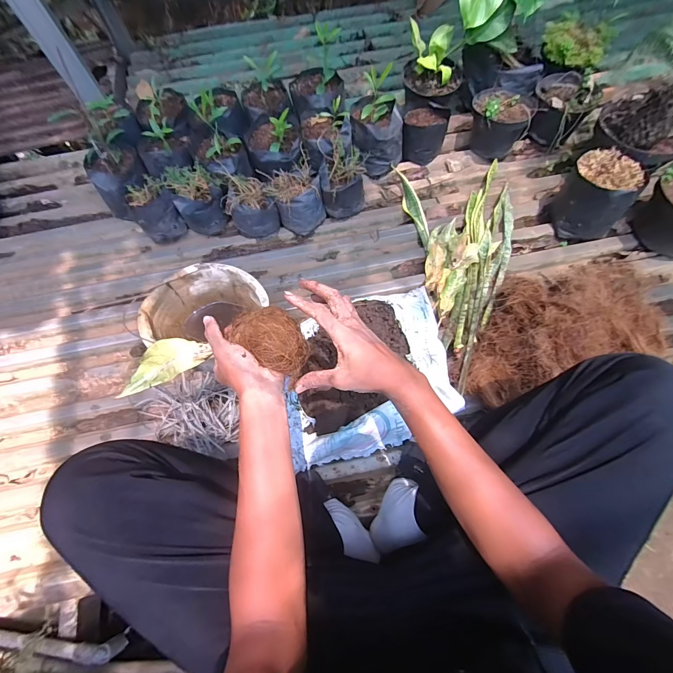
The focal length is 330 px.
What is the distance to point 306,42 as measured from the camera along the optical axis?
4.228 feet

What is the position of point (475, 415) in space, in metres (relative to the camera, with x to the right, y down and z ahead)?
(0.286, 0.163, 0.687)

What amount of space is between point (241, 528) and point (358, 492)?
37.7cm

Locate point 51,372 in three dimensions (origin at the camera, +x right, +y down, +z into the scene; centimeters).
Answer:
(-69.7, 8.8, 81.8)

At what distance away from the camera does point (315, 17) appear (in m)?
1.382

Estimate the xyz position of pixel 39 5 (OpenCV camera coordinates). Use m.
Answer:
(-0.723, -0.805, 0.815)

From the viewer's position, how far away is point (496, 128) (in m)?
0.910

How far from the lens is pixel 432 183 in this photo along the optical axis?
3.241ft

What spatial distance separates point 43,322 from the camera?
2.903 ft

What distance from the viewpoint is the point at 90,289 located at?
2.960 feet

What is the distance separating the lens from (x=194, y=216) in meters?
0.896

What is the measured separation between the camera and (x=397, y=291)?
85.6cm

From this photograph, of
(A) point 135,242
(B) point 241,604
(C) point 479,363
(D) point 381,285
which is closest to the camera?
(B) point 241,604

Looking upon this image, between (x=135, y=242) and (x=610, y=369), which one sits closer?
(x=610, y=369)

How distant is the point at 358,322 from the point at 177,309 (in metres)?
0.524

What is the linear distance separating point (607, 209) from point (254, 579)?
0.994m

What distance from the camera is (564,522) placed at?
1.264 ft

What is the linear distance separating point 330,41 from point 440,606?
1.721 m

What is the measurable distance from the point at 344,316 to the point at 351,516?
0.388 m

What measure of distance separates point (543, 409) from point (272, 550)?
37.0 centimetres

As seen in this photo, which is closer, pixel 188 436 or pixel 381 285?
pixel 188 436

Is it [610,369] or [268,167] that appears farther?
[268,167]

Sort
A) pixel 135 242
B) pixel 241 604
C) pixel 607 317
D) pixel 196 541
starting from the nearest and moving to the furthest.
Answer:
pixel 241 604 → pixel 196 541 → pixel 607 317 → pixel 135 242
